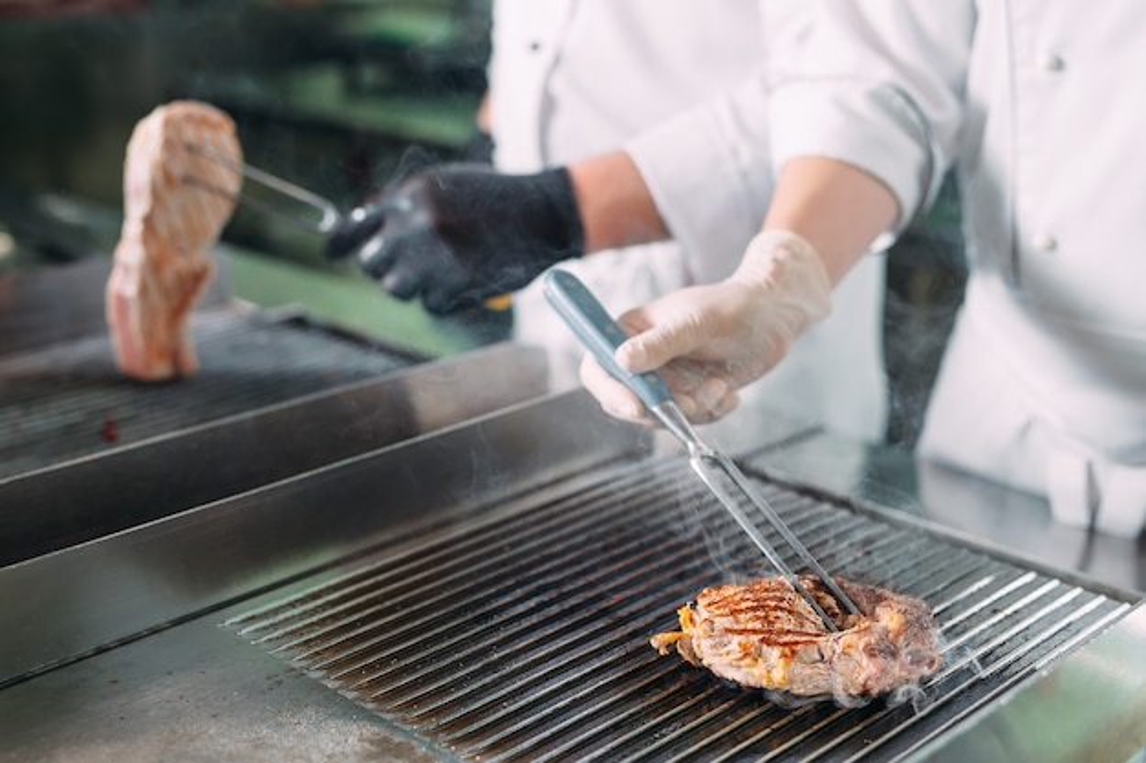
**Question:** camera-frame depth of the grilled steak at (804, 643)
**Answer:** 1.17 metres.

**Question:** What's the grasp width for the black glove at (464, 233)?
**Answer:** 0.11 metres.

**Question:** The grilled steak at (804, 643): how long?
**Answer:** 0.16 metres.

